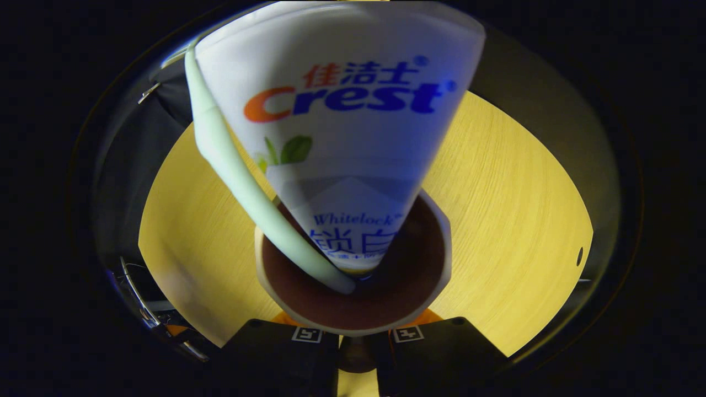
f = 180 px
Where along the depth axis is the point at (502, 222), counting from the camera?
About 0.166 meters.
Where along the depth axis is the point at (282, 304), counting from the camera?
About 0.061 meters.
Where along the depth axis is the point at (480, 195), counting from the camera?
About 0.176 meters.
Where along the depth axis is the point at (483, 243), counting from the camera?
About 0.164 meters.
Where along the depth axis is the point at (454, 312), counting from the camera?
About 0.150 meters.
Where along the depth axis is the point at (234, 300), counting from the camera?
About 0.172 meters.
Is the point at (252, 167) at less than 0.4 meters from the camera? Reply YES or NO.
YES.
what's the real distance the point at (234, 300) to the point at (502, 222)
About 0.382 meters.
